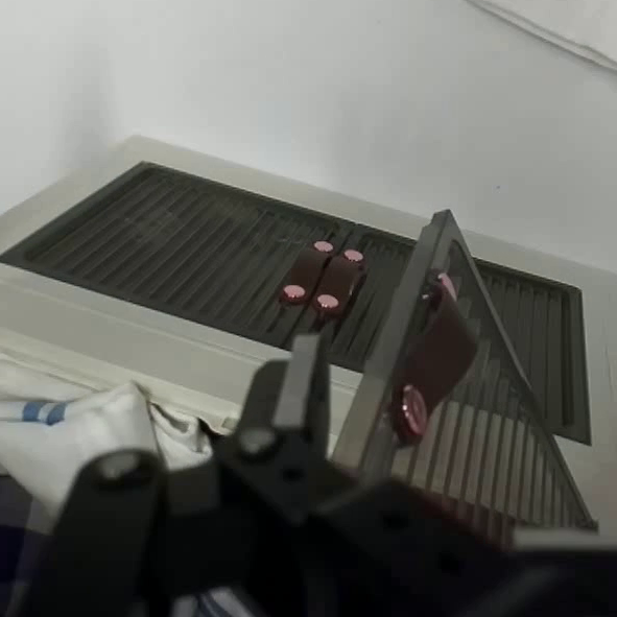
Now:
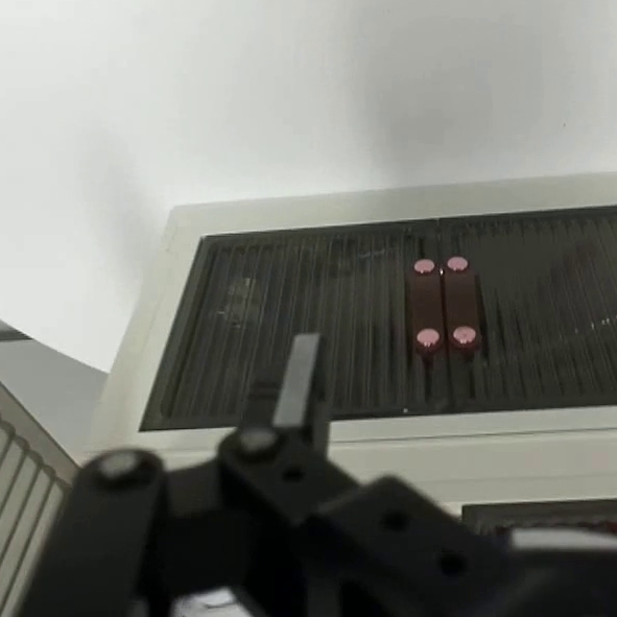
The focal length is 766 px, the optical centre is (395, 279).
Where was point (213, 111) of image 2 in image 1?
[200, 56]
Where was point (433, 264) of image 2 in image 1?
[332, 248]
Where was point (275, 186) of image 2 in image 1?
[228, 147]
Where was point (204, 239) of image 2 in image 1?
[143, 163]
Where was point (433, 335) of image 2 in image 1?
[300, 291]
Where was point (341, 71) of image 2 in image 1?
[321, 61]
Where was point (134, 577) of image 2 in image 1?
on the gripper
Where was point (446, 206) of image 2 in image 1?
[370, 218]
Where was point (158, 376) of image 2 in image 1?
[35, 231]
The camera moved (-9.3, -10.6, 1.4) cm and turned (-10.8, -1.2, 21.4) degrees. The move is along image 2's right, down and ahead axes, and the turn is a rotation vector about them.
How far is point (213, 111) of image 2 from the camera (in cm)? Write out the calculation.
Same point in image 1: (200, 56)
Lens distortion: small
Without the rotation = (200, 56) rotated by (10.8, 1.2, -21.4) degrees = (105, -14)
Parallax in y = -14 - 111 = -125 px
Pixels from centre = -14 - 279 = -293 px
Depth = (focal length · move down - pixels from centre · move ahead) / parallax = (766 · (-10.6) - (-293) · 1.4) / (-125) = (-8119.6 - (-410.2)) / (-125) = -7709.4 / (-125) = 61.7 cm
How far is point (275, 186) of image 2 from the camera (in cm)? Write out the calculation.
Same point in image 1: (228, 147)
Lens distortion: small
Without the rotation = (228, 147) rotated by (10.8, 1.2, -21.4) degrees = (172, 68)
Parallax in y = 68 - 186 = -118 px
Pixels from centre = 68 - 279 = -211 px
Depth = (focal length · move down - pixels from centre · move ahead) / parallax = (766 · (-10.6) - (-211) · 1.4) / (-118) = (-8119.6 - (-295.4)) / (-118) = -7824.2 / (-118) = 66.3 cm
